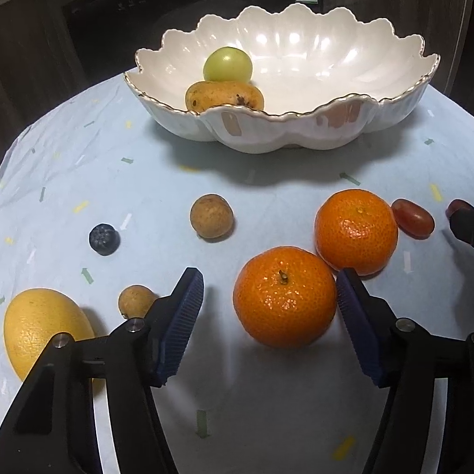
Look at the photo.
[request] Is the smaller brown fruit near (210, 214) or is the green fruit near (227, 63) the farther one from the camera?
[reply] The green fruit.
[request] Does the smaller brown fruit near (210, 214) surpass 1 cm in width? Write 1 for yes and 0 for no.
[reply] 1
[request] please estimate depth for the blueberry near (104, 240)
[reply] 15 cm.
